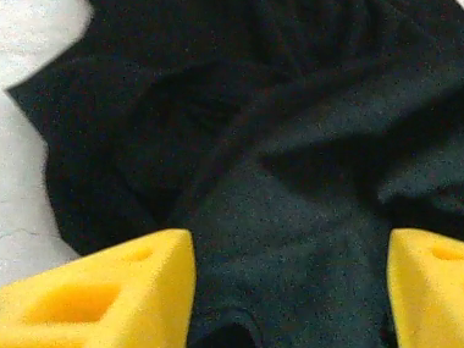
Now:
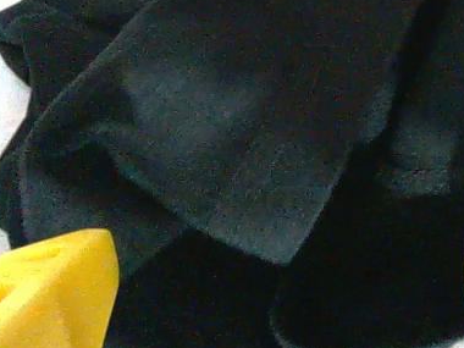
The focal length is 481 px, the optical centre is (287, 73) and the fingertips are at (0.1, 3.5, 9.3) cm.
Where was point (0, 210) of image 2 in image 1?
[45, 118]
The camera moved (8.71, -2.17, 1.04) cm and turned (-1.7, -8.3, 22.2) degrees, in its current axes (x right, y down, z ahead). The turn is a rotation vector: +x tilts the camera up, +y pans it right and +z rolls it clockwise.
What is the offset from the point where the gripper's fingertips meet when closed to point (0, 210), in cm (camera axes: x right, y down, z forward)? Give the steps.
In image 1: (45, 118)
Lens distortion: small
Corrected for the turn = (45, 118) rotated by (1.7, 8.3, -22.2) degrees = (156, 172)
Shift in x = 156 − 0 = 156 px
Pixels from centre = 156 − 287 = -131 px
Depth = (focal length × move right − pixels from centre × move ahead) ÷ shift = (481 × 8.71 − (-131) × 1.04) ÷ 156 = (4189.51 − (-136.24)) ÷ 156 = 4325.75 ÷ 156 = 27.7 cm
Right of the camera ≈ -16.7 cm
Down from the camera ≈ 8.0 cm
Offset = (right, down, depth) − fingertips = (-16.7, 8.0, 27.7) − (0.1, 3.5, 9.3) = (-16.8, 4.5, 18.4) cm
Between the fingers? no
